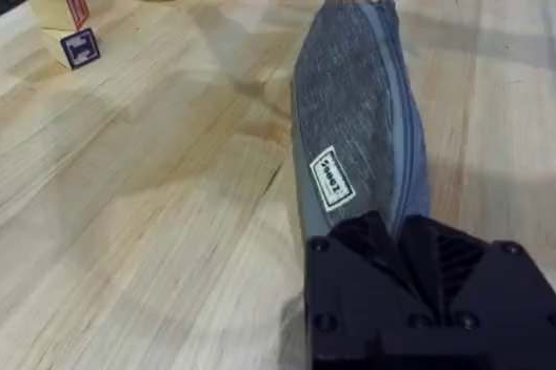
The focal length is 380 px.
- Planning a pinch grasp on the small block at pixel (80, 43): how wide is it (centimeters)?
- 2.8 cm
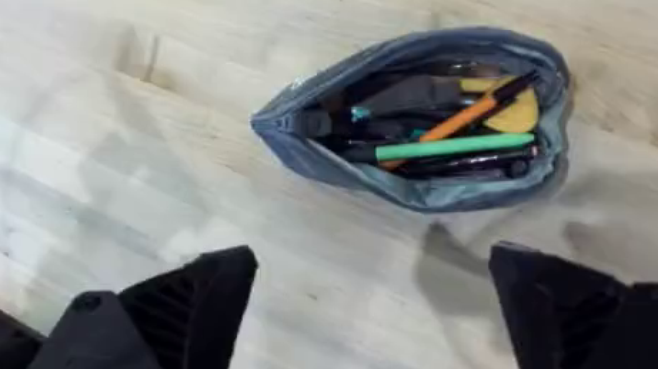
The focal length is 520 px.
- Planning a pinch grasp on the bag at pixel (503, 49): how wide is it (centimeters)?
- 10.8 cm
